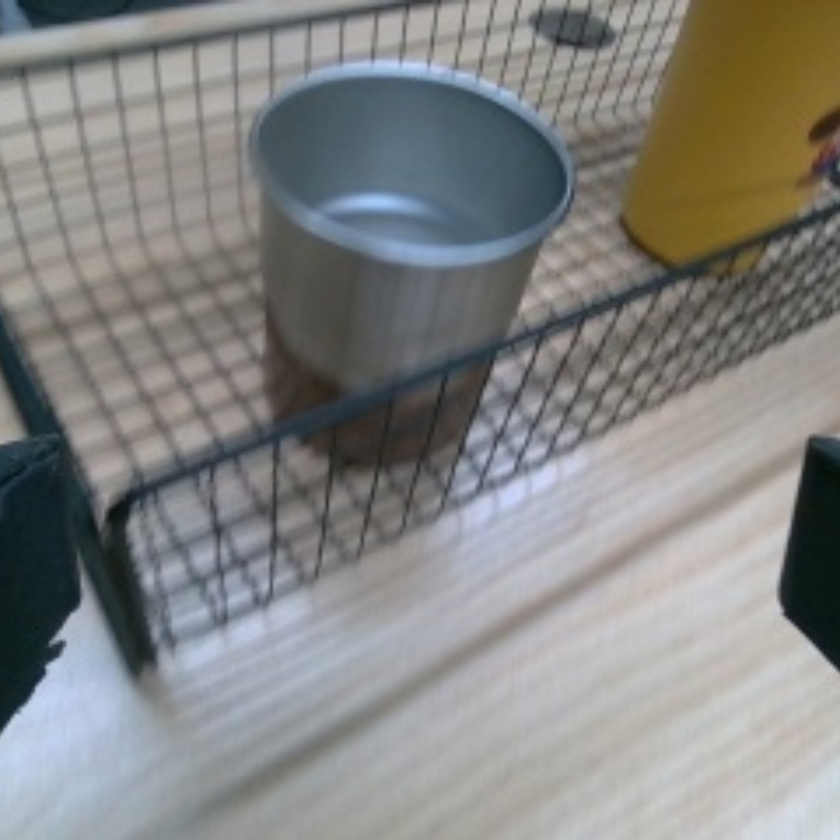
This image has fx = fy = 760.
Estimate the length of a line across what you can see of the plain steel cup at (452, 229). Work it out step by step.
Physical size ≈ 6.7 cm
Edges: (264, 244), (557, 222)
Size in pixels = √((557 − 264)² + (244 − 222)²) = 294 px
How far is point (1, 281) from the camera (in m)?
0.257
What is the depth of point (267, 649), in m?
0.192
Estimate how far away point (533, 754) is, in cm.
18.4
